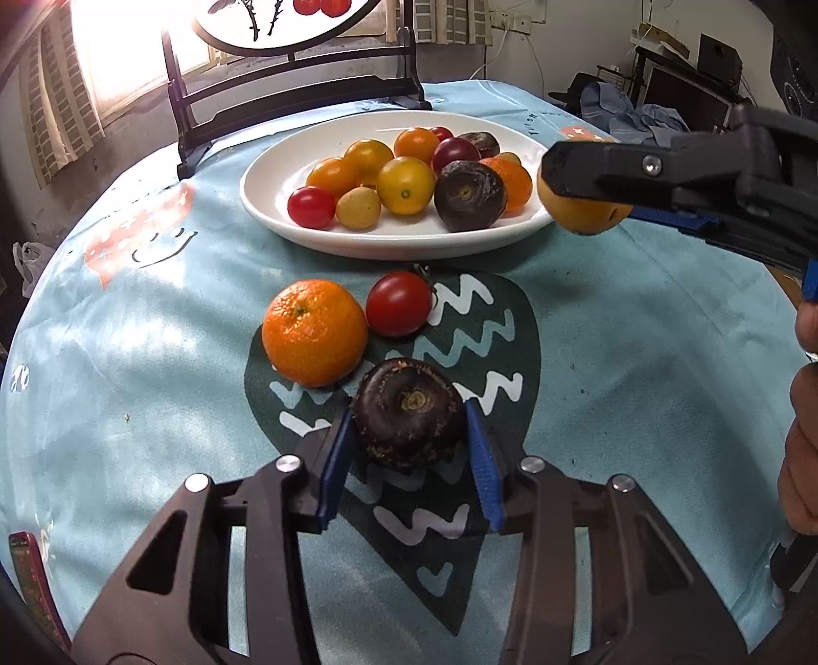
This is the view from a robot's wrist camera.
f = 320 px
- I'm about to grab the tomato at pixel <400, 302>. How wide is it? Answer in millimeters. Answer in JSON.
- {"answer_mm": 28}
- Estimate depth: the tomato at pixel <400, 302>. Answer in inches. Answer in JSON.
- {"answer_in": 5}
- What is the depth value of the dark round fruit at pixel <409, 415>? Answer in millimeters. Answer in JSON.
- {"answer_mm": 107}
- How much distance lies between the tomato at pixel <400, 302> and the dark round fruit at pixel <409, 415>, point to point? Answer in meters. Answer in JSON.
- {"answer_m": 0.05}
